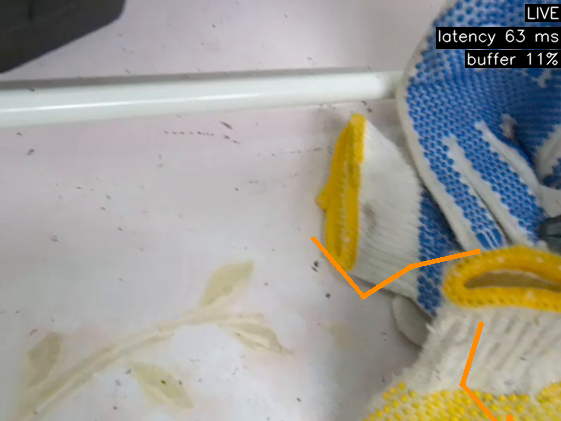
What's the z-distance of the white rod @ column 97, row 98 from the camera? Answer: 20.7 centimetres
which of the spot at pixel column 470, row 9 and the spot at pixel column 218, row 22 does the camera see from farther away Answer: the spot at pixel column 218, row 22
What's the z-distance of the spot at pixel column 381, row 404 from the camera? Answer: 20.6 centimetres
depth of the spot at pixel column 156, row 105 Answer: 21.9 centimetres
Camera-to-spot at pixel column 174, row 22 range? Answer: 26.4 centimetres
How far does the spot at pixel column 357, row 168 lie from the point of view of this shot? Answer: 24.6 centimetres
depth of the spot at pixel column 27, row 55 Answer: 21.3 centimetres
